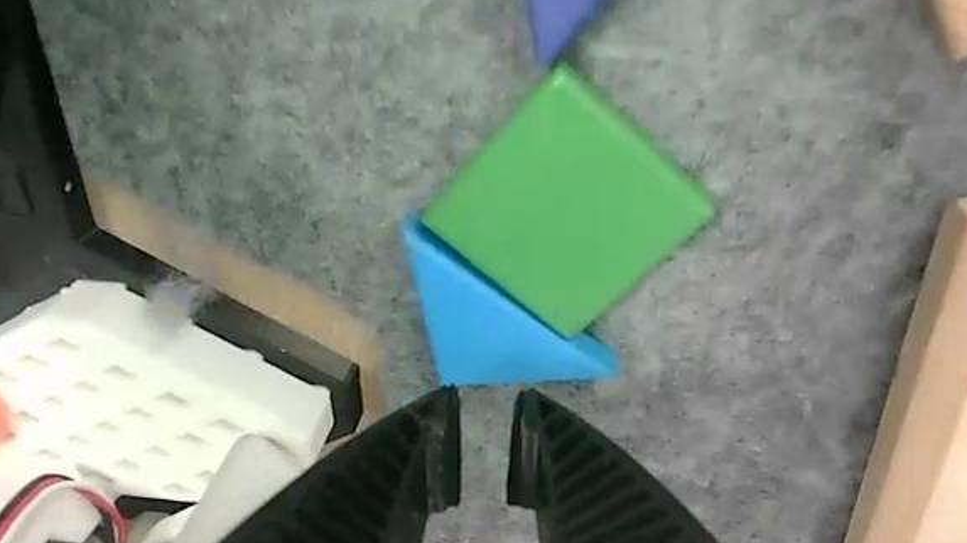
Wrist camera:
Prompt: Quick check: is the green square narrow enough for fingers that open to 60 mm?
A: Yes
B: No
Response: A

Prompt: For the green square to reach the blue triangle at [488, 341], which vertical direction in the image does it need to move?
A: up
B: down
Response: B

